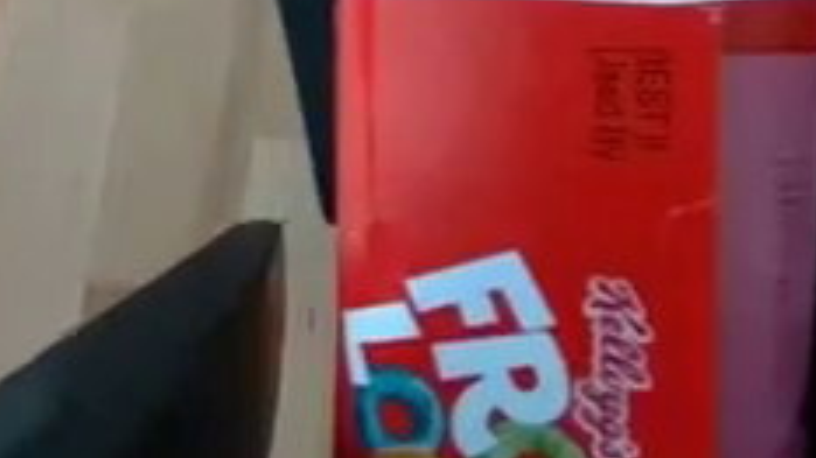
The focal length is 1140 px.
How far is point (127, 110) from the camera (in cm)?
35.8
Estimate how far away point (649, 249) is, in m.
0.073
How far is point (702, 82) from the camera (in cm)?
7.4
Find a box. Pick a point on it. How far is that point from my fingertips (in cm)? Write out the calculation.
Where the fingertips would meet: at (526, 277), depth ≈ 11.0 cm
Box: at (572, 312), depth ≈ 7.4 cm
Ahead = object depth - fingertip depth = 7.4 - 11.0 = -3.6 cm
Right of the fingertips ≈ 0.0 cm
Down from the fingertips ≈ -0.4 cm
Straight-line distance = √(ahead² + right² + down²) = √((-3.6)² + 0.0² + (-0.4)²) = 3.6 cm
